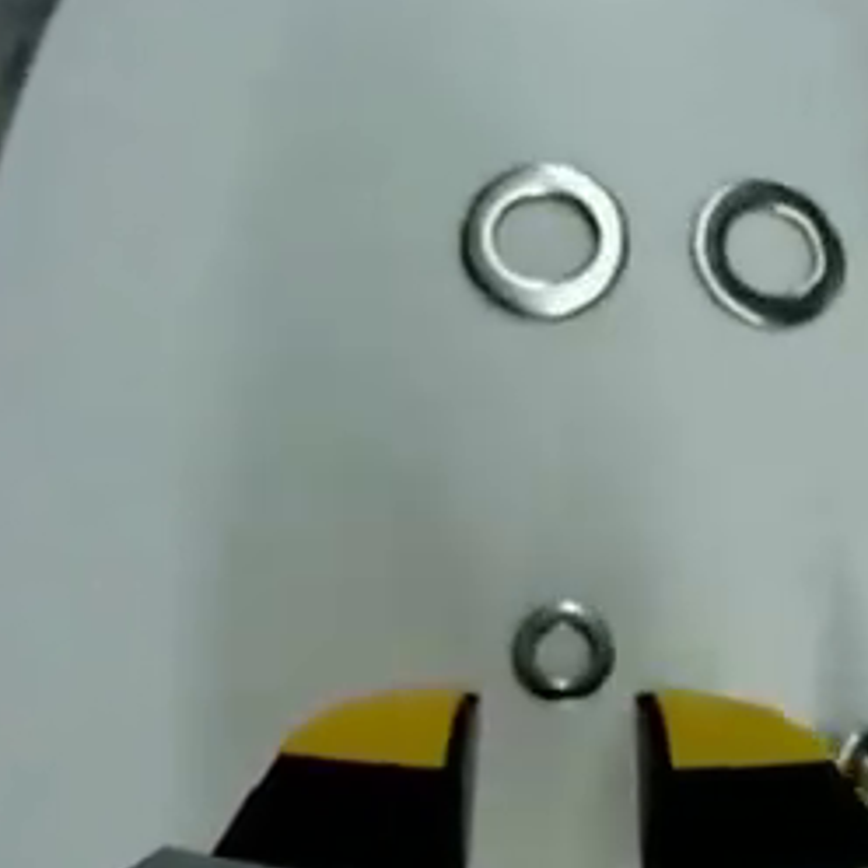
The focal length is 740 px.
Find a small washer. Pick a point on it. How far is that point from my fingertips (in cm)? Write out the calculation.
Where the fingertips would meet: pixel (553, 707), depth ≈ 12.5 cm
Small washer: pixel (740, 197), depth ≈ 16.0 cm
Ahead = object depth − fingertip depth = 16.0 − 12.5 = 3.5 cm
Right of the fingertips ≈ 4.3 cm
Down from the fingertips ≈ -10.0 cm
Distance = √(ahead² + right² + down²) = √(3.5² + 4.3² + (-10.0)²) = 11.4 cm
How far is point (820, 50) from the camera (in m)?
0.175
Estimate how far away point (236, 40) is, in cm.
17.7
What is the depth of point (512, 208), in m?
0.160
